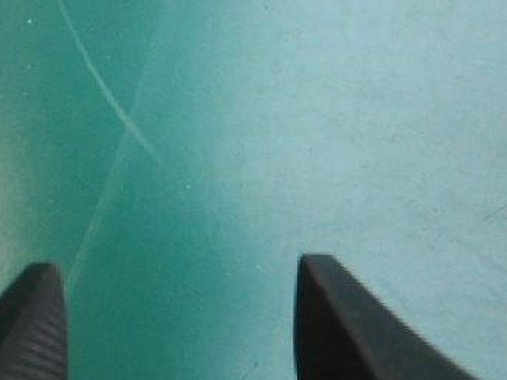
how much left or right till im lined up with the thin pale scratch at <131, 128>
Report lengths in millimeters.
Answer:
Looks like 16 millimeters to the left.
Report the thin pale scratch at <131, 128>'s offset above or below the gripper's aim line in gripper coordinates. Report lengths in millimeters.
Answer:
Move 27 millimeters down.
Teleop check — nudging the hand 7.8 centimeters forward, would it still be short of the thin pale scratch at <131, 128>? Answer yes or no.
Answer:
Yes
